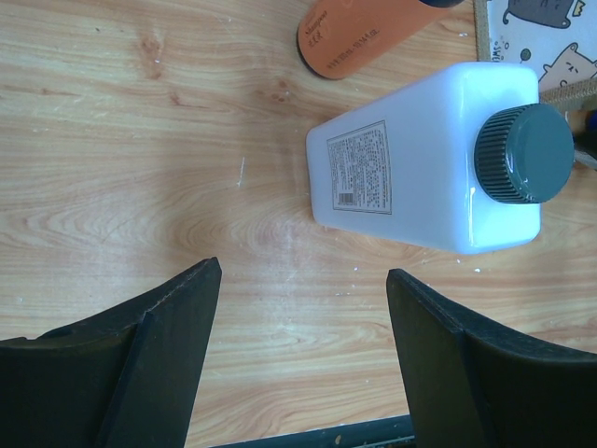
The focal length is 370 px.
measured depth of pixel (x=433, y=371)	0.096 metres
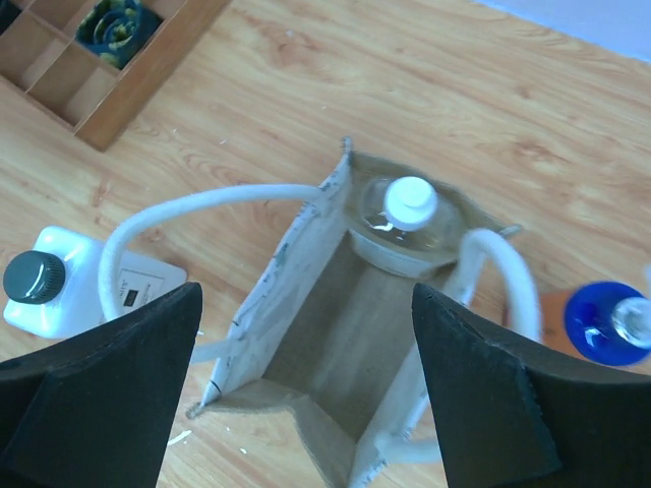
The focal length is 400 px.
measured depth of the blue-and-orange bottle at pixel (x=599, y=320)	0.247 metres
